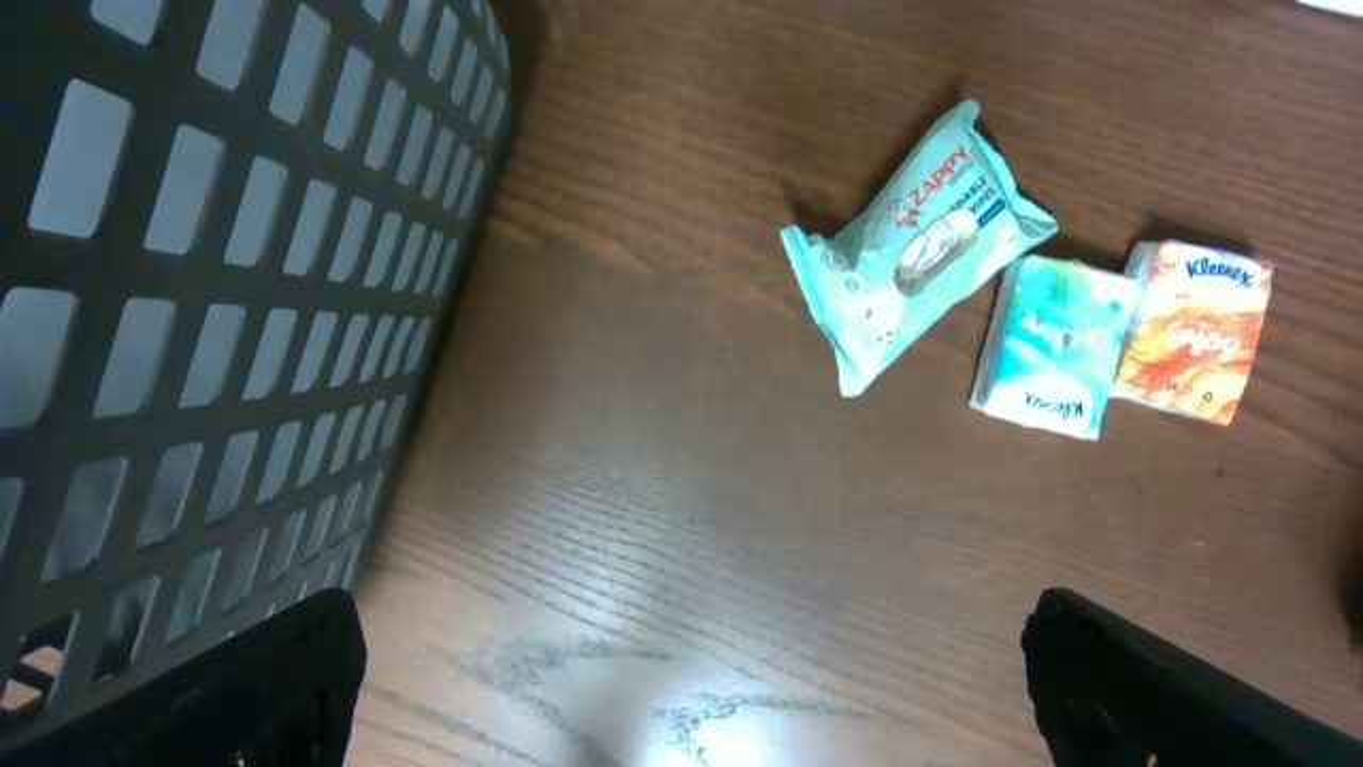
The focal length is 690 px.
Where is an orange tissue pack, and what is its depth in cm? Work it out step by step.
Pixel: (1193, 329)
Endpoints: (1166, 410), (1207, 247)
Size in pixels = √((1207 - 1166)² + (410 - 247)²) = 168 px
True size ≈ 7.2 cm
Depth = focal length × true size / size in pixels = 690 × 7.2 / 168 = 29.6 cm
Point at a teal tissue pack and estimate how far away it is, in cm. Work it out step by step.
Pixel: (1055, 344)
Endpoints: (1032, 426), (1077, 262)
Size in pixels = √((1077 - 1032)² + (426 - 262)²) = 170 px
True size ≈ 7.5 cm
Depth = focal length × true size / size in pixels = 690 × 7.5 / 170 = 30.4 cm
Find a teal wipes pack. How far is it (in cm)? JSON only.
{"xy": [921, 246], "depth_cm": 29.6}
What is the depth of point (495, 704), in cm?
35.9
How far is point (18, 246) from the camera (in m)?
0.109
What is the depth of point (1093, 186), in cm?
32.7
